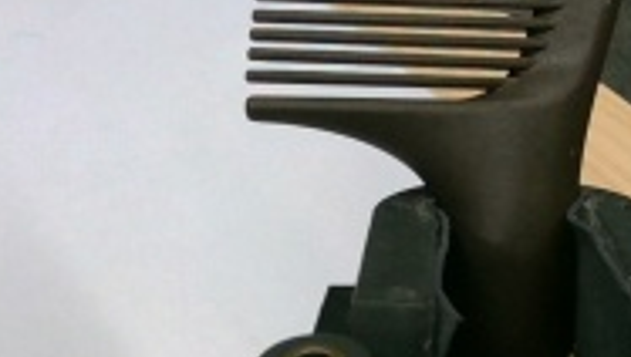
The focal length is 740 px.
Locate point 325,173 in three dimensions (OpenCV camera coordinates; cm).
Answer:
(0.6, -0.2, 31.8)

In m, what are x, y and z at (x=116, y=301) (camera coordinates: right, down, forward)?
(-0.070, 0.045, 0.279)

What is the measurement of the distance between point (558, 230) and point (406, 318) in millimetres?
31

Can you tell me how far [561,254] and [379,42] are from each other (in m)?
0.04

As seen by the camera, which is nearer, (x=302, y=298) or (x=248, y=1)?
(x=302, y=298)

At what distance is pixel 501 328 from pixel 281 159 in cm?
23.4

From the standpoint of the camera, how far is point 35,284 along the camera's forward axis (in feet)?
0.94

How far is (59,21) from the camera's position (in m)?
0.39

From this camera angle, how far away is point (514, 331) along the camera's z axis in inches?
3.69

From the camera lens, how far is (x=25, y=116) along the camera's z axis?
34.4 cm

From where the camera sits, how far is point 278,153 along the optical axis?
32.6cm

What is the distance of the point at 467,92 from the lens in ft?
0.31

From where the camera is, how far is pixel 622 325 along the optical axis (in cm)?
7.3

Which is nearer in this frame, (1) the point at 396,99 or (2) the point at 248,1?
(1) the point at 396,99

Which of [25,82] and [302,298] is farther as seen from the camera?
[25,82]

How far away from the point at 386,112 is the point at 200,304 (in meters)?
0.20

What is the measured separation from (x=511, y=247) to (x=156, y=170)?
24.6 centimetres

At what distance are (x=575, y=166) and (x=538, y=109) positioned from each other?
1.0 cm

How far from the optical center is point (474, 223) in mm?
94

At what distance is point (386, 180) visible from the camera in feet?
1.03

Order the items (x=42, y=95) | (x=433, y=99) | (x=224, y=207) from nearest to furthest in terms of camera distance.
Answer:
(x=433, y=99) < (x=224, y=207) < (x=42, y=95)

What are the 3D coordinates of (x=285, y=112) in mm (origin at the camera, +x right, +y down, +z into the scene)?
(-4, -9, 102)

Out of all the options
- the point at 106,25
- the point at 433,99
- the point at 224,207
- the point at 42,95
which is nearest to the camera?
the point at 433,99
